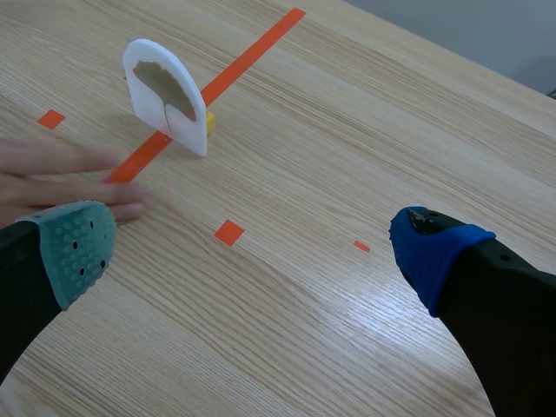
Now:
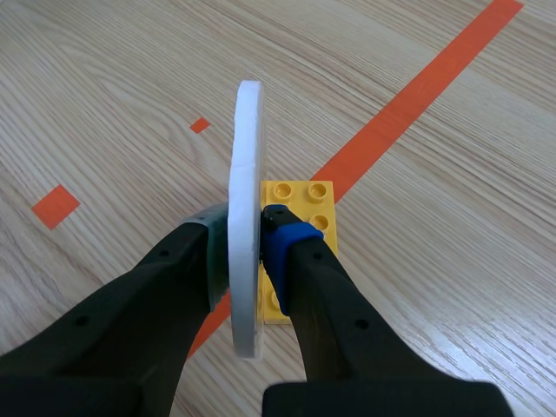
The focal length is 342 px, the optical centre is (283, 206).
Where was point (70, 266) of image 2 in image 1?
[67, 144]
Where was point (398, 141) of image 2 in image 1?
[237, 80]
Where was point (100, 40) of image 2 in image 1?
[56, 32]
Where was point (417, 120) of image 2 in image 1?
[247, 70]
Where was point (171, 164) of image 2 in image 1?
[116, 96]
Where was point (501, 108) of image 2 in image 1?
[289, 63]
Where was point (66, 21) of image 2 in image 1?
[28, 20]
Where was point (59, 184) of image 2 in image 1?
[50, 109]
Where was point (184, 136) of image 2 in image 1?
[121, 83]
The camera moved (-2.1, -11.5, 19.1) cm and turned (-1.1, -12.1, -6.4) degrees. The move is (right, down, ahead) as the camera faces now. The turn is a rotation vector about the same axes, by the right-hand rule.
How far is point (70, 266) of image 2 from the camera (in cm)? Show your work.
Match in image 1: (67, 144)
Lens distortion: small
With the camera's turn undone = (67, 144) rotated by (1.1, 12.1, 6.4) degrees = (164, 126)
Disparity in y = 126 − 266 = -140 px
Pixels from centre = 126 − 206 = -80 px
Depth = (focal length × move down − pixels from centre × move ahead) / disparity = (342 × (-11.5) − (-80) × 19.1) / (-140) = (-3933 − (-1528)) / (-140) = -2405 / (-140) = 17.2 cm
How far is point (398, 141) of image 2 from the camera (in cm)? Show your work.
Match in image 1: (237, 80)
Lens distortion: small
With the camera's turn undone = (237, 80) rotated by (1.1, 12.1, 6.4) degrees = (324, 72)
Disparity in x = 324 − 398 = -74 px
Pixels from centre = 324 − 283 = 41 px
Depth = (focal length × move right − pixels from centre × move ahead) / disparity = (342 × (-2.1) − 41 × 19.1) / (-74) = (-718.2 − 783.1) / (-74) = -1501.3 / (-74) = 20.3 cm
